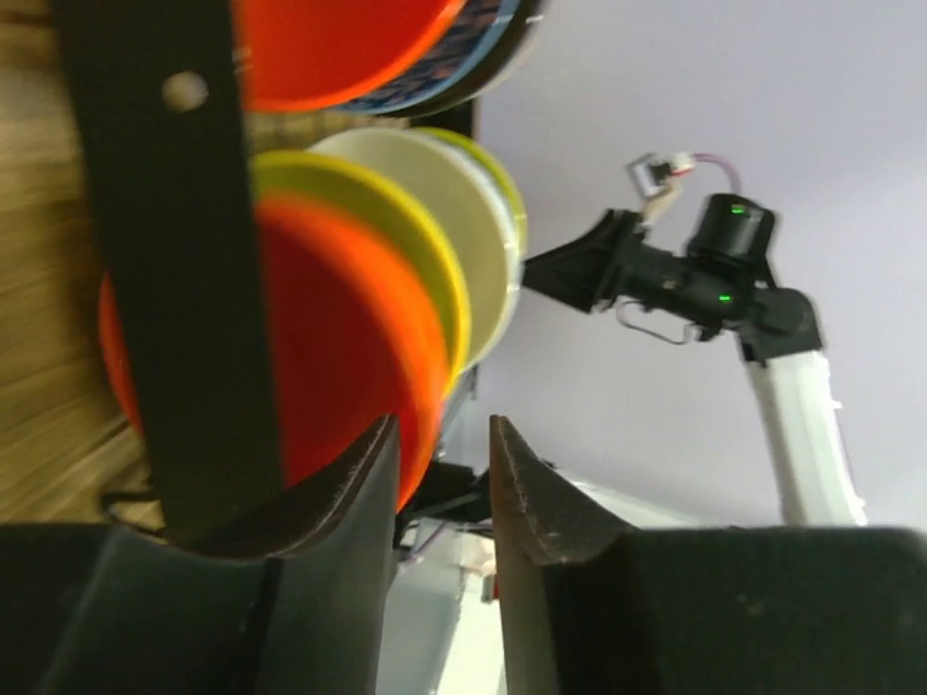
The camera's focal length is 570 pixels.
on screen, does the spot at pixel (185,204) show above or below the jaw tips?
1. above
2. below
1. above
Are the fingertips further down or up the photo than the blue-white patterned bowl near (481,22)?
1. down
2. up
1. down
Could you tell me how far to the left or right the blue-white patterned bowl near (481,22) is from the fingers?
right 0.011 m
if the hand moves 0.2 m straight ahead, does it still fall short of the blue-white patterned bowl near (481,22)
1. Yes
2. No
2. No
